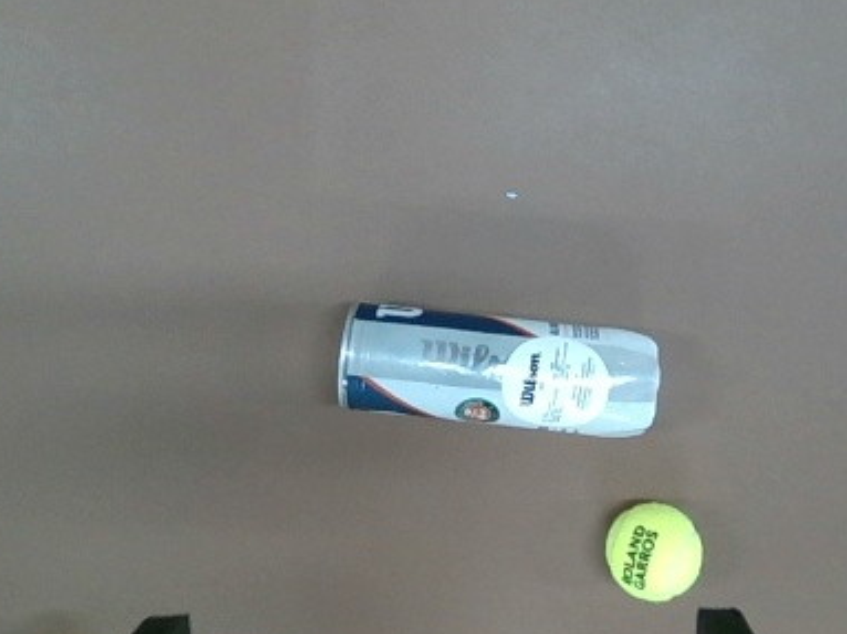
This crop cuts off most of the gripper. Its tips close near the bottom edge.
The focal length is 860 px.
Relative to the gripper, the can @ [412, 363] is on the left.
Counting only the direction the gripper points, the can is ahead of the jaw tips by 394 millimetres.
